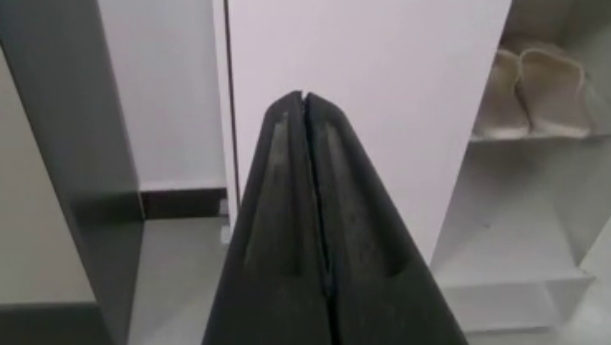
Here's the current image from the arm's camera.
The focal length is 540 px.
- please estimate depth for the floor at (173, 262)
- Depth: 87.4 cm.
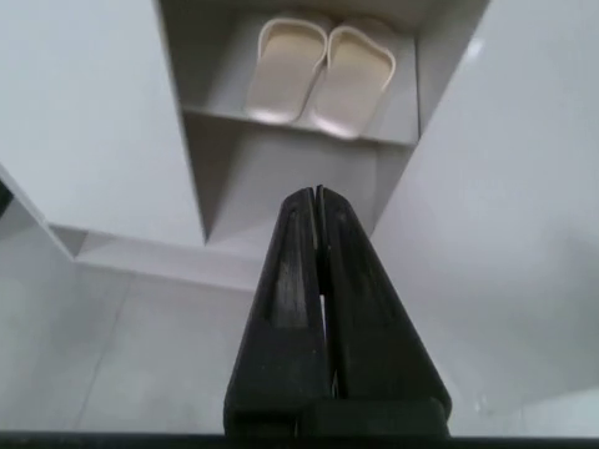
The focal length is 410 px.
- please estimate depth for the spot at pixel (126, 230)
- Depth: 66.6 cm.
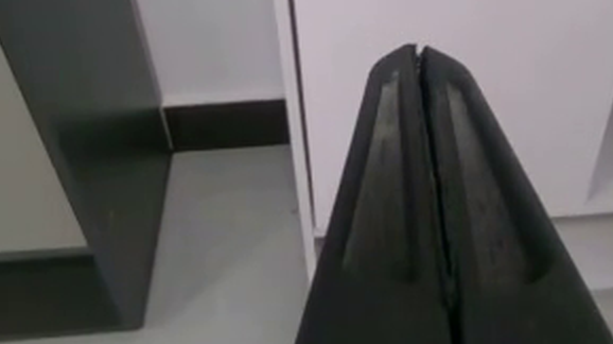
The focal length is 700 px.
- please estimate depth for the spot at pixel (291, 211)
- Depth: 77.7 cm.
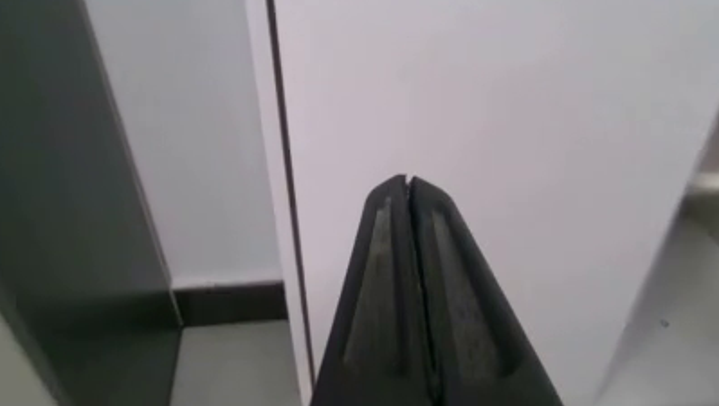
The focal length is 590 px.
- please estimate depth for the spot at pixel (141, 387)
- Depth: 57.7 cm.
